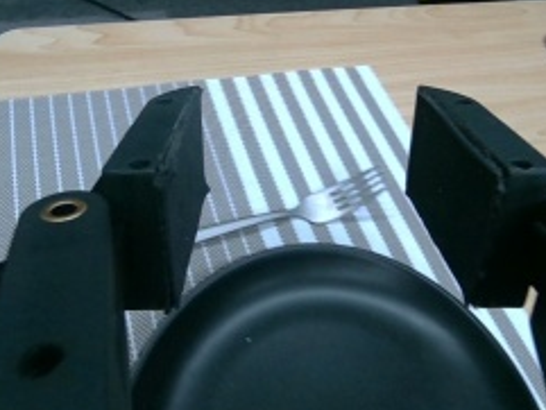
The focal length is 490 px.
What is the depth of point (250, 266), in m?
0.27
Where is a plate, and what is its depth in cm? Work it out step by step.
Position in the image: (316, 331)
Edge pixels: (157, 330), (485, 330)
Apparent size = 485 - 157 = 328 px
Real size ≈ 17.8 cm
Depth = focal length * real size / apparent size = 490 * 17.8 / 328 = 26.6 cm
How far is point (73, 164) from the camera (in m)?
0.32
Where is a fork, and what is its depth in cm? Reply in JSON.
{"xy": [336, 200], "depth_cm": 34.1}
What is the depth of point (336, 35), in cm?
46.4
